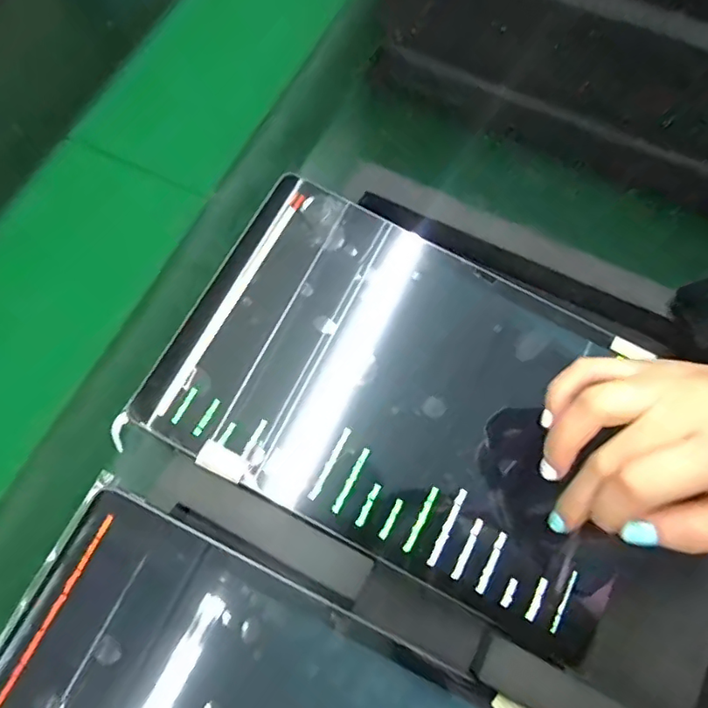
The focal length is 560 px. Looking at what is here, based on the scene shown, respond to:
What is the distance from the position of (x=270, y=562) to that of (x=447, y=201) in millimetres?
222

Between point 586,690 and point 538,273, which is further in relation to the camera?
point 538,273

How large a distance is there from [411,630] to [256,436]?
0.119 meters

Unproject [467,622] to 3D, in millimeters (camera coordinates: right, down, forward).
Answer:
(54, 127, 267)

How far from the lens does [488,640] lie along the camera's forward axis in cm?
26.4

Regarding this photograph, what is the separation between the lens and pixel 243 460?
0.286 metres

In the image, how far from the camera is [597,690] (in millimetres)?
253

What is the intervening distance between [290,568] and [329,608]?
2.6 centimetres

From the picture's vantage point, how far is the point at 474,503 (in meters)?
0.286

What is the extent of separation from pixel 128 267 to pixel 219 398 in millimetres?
249

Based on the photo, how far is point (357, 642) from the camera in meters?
0.261

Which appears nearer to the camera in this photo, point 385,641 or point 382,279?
point 385,641

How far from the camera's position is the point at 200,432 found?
286 mm

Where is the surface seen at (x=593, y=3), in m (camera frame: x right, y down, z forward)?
(0.129, -0.188, 0.305)

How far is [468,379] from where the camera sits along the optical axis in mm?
304

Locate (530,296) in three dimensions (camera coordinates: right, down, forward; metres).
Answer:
(0.100, -0.032, 0.320)

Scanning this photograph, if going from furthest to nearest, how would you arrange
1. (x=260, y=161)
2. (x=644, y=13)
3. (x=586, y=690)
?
(x=260, y=161) > (x=644, y=13) > (x=586, y=690)

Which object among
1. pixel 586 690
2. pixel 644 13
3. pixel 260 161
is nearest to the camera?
pixel 586 690

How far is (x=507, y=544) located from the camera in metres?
0.282

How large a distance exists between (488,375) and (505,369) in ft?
0.034

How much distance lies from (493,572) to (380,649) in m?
0.065

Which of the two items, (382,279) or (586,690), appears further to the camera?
(382,279)

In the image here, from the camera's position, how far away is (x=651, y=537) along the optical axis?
220 mm
